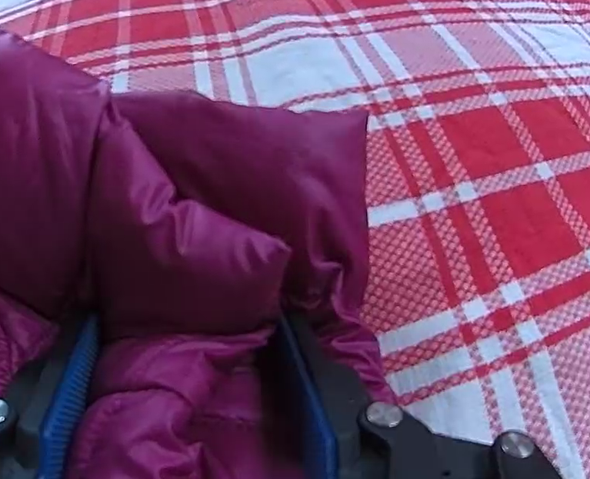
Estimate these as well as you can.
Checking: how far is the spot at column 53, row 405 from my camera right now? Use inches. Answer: 3.2 inches
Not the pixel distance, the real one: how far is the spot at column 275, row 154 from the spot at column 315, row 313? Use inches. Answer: 1.8 inches
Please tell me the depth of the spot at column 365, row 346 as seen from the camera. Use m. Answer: 0.127 metres
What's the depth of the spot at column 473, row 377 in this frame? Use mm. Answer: 130 millimetres
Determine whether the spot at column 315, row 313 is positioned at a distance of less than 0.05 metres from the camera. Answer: no
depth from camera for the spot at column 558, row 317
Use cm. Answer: 14.0 centimetres
